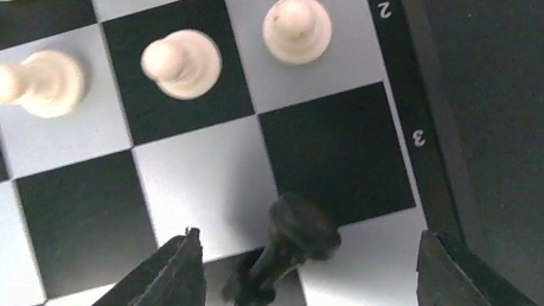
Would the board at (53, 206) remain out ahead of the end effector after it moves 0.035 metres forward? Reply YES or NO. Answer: NO
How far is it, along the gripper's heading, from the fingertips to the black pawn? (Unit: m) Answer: Roughly 0.006 metres.
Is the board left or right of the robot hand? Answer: Confirmed: left.
